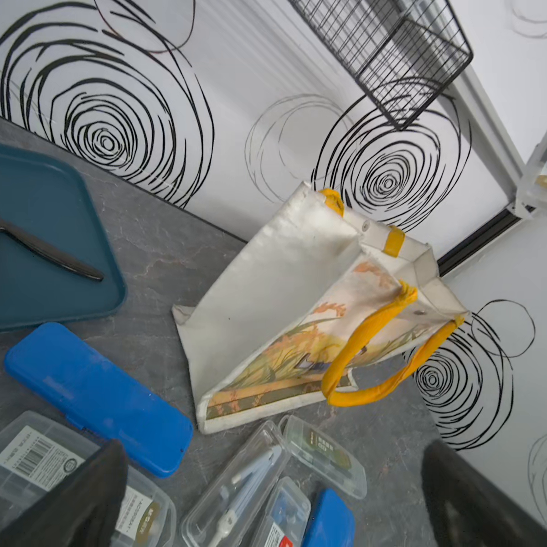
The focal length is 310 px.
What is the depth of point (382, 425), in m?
0.52
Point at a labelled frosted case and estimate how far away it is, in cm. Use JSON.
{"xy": [311, 443], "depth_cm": 37.2}
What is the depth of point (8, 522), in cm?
19.3
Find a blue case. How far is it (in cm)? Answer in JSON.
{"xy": [104, 401], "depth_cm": 25.4}
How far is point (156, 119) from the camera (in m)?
0.46
